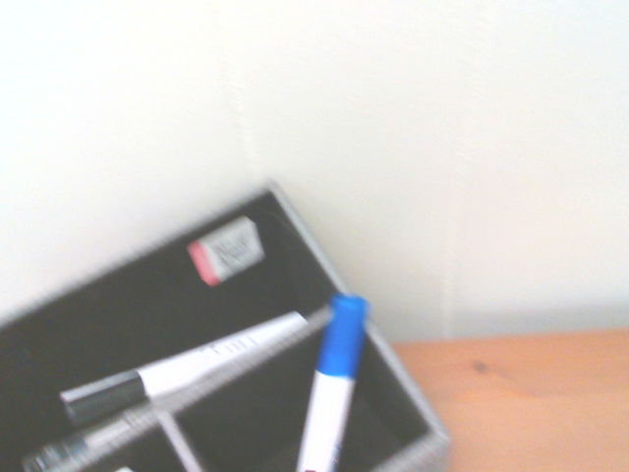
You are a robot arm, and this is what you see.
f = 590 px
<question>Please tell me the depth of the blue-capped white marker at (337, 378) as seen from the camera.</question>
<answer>26.5 centimeters.</answer>
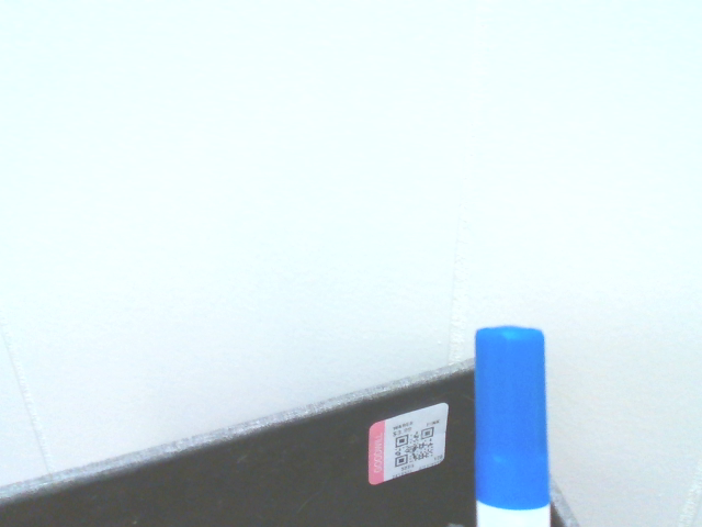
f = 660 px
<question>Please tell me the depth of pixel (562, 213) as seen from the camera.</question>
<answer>24.1 centimeters.</answer>
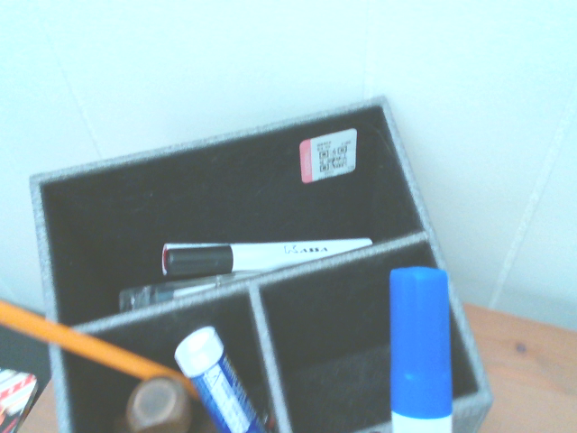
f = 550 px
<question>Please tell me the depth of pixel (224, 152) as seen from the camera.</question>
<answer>29.3 centimeters.</answer>
